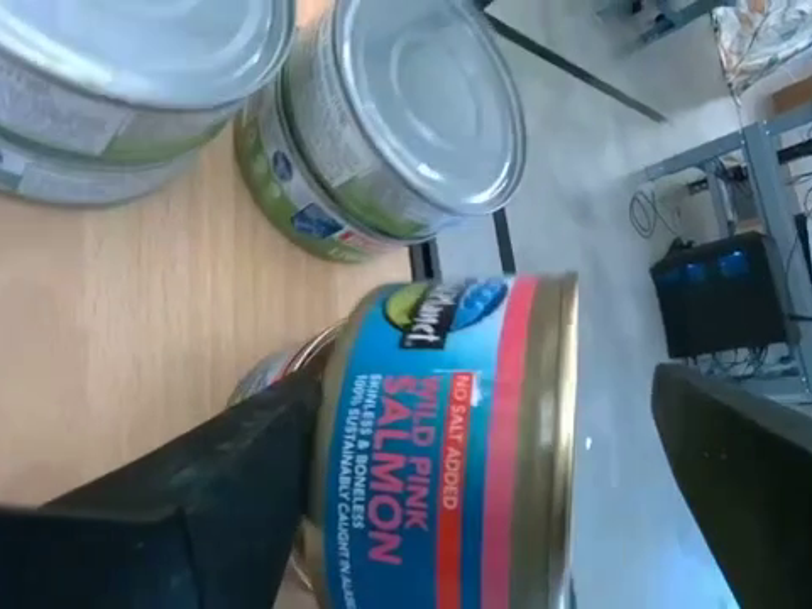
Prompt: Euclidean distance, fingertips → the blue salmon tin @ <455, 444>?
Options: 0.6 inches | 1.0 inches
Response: 1.0 inches

